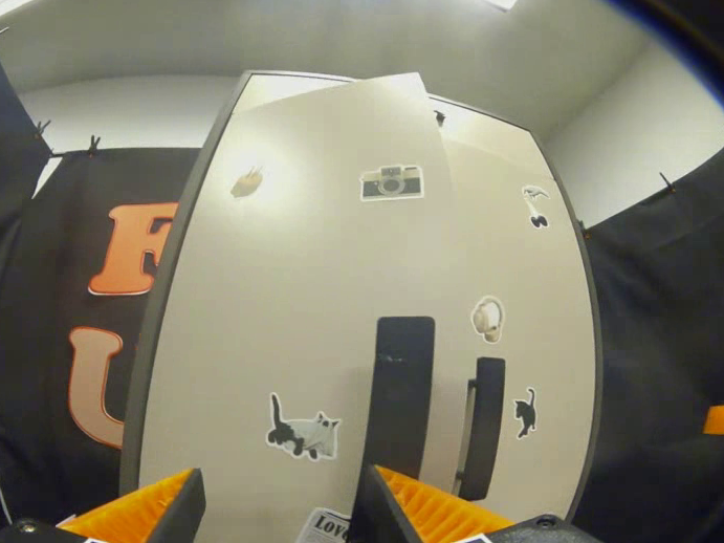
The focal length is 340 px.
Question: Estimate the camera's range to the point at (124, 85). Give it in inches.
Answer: 41.7 in, roughly.

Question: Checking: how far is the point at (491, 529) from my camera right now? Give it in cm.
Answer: Somewhere near 7.4 cm.

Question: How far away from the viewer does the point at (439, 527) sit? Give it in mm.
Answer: 80 mm.

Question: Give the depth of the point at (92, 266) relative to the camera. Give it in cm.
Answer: I'd estimate 61.0 cm.

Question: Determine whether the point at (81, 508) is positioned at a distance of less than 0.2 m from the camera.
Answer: No

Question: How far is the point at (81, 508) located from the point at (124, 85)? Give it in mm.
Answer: That's roughly 1870 mm.

